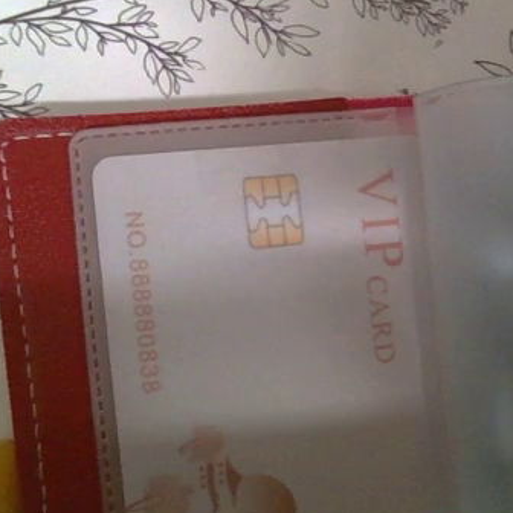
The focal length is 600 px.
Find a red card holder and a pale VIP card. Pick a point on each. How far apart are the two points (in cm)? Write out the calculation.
Red card holder: at (26, 150), depth ~ 8.8 cm
Pale VIP card: at (281, 481), depth ~ 9.0 cm
Difference across the image ~ 6.3 cm
Depth difference = 9.0 - 8.8 = 0.2 cm
Distance = sqrt(difference across the image**2 + depth difference**2) = sqrt(6.3**2 + 0.2**2) = 6.3 cm
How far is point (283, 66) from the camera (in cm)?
10.6
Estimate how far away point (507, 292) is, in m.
0.09
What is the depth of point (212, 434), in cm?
8.9
